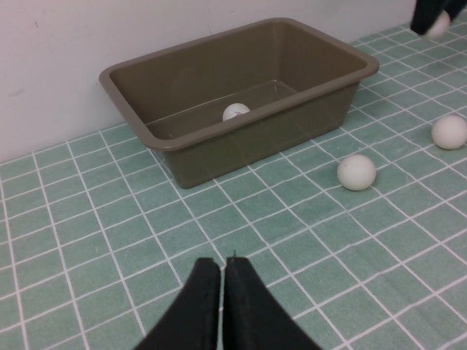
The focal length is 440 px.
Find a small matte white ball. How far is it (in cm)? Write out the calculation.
Pixel: (356, 168)
Edges: (337, 172), (375, 172)
Apparent span = 375 - 337 = 38 px
Real span ≈ 4.0 cm
Depth = focal length · real span / apparent span = 440 · 4.0 / 38 = 46.3 cm
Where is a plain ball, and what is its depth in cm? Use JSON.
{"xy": [438, 29], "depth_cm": 55.4}
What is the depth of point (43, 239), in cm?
49.4
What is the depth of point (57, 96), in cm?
61.0
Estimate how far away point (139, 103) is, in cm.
63.3
